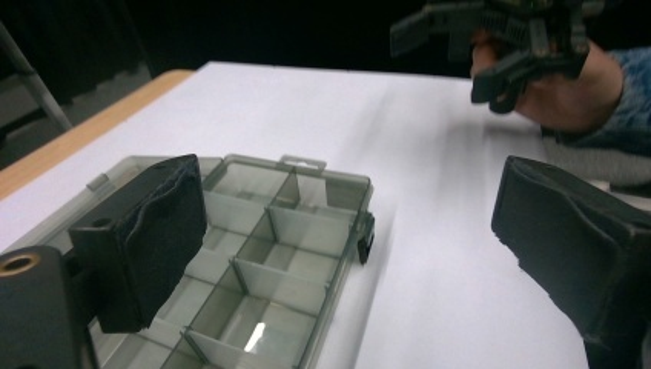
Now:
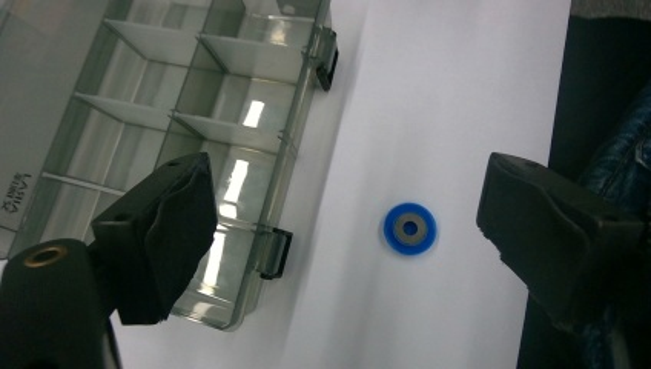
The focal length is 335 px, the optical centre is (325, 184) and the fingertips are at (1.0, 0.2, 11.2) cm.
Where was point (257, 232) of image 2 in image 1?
out of view
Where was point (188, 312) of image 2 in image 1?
out of view
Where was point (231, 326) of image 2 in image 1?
out of view
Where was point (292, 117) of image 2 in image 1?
[337, 273]
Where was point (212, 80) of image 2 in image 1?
[264, 246]
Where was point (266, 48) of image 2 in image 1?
[319, 220]
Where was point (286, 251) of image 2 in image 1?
out of view
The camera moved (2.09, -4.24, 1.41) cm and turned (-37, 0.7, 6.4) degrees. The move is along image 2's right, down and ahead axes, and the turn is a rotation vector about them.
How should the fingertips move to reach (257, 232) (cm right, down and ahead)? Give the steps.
Match in image 1: out of view, so can't triangulate
Depth by eye ≈ 16.3 cm
Right of the camera = (x - centre x) × depth / focal length = (257 - 325) × 16.3 / 335 = -3.3 cm
Down from the camera = (y - centre y) × depth / focal length = (232 - 184) × 16.3 / 335 = 2.3 cm
From the fingertips = (right, down, depth) - fingertips = (-3.3, 2.3, 16.3) - (1.0, 0.2, 11.2) = (-4.3, 2.1, 5.1) cm
If I closed now, would that point be between the fingertips? no
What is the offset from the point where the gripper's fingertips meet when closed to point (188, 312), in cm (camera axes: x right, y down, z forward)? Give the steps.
Match in image 1: out of view, so can't triangulate
Depth by eye ≈ 16.4 cm
Right of the camera = (x - centre x) × depth / focal length = (188 - 325) × 16.4 / 335 = -6.7 cm
Down from the camera = (y - centre y) × depth / focal length = (312 - 184) × 16.4 / 335 = 6.3 cm
From the fingertips = (right, down, depth) - fingertips = (-6.7, 6.3, 16.4) - (1.0, 0.2, 11.2) = (-7.7, 6.1, 5.2) cm
If I closed now, would that point be between the fingertips? no
